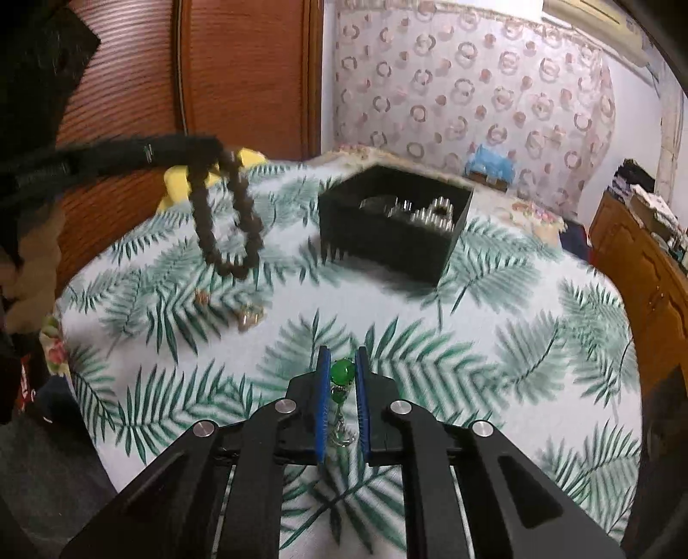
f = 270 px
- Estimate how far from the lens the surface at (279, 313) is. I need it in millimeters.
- about 206 mm
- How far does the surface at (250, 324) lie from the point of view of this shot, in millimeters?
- about 197 mm
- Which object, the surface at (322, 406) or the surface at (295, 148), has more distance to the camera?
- the surface at (295, 148)
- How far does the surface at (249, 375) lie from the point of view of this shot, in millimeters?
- about 166 mm
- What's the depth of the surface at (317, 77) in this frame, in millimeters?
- about 1650 mm
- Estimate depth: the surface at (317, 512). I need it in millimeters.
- about 105 mm
